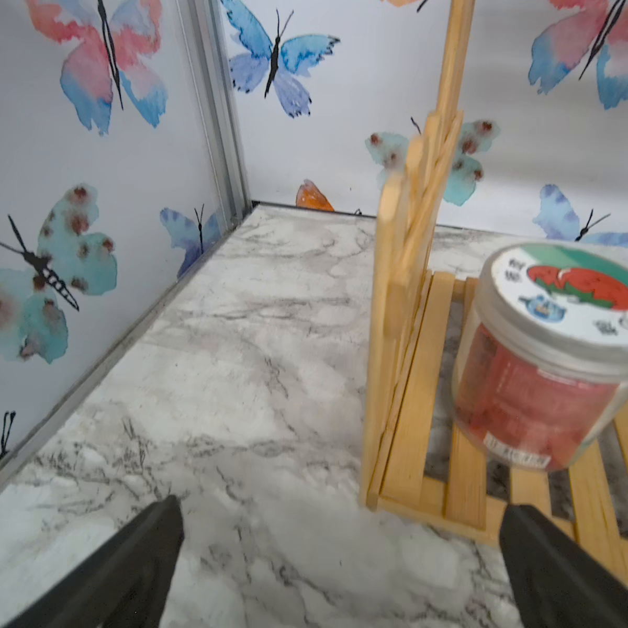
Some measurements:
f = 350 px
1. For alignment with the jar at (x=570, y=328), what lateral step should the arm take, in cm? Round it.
9 to the right
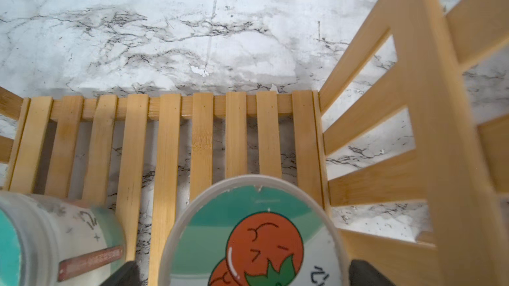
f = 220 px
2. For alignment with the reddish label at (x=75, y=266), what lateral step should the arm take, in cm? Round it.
9 to the left
